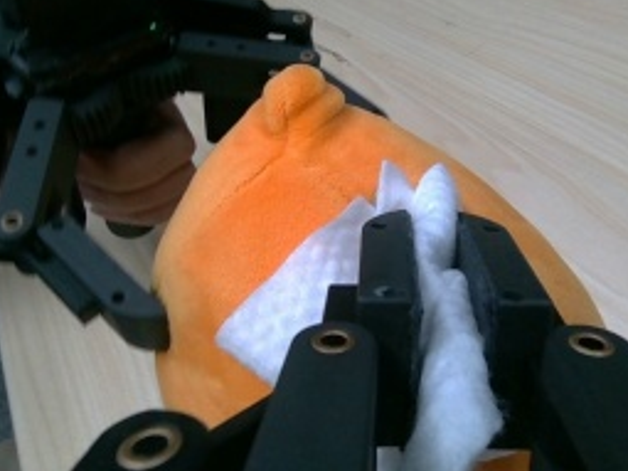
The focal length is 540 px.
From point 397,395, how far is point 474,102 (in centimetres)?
27.2

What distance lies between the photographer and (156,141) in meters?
0.21

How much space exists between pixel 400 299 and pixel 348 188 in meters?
0.06

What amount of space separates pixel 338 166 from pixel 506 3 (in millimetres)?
331

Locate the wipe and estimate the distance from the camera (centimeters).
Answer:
(299,292), 10.6 centimeters

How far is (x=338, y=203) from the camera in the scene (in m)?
0.12

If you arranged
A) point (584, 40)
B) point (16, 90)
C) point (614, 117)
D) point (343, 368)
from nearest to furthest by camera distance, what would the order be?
1. point (343, 368)
2. point (16, 90)
3. point (614, 117)
4. point (584, 40)

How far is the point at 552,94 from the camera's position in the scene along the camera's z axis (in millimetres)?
297

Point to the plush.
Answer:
(249,191)

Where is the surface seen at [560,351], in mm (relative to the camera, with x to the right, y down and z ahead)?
(31, 15, 65)

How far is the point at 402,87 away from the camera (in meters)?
0.34

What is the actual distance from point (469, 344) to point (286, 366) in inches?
1.21

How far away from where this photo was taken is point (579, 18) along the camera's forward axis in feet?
1.13

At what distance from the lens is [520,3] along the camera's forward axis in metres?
0.38

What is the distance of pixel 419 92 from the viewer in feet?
1.10

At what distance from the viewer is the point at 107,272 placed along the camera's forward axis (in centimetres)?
14.2

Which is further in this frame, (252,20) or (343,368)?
(252,20)

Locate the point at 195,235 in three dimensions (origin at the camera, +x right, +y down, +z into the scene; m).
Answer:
(-0.026, 0.000, 0.125)

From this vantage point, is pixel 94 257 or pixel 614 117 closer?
pixel 94 257
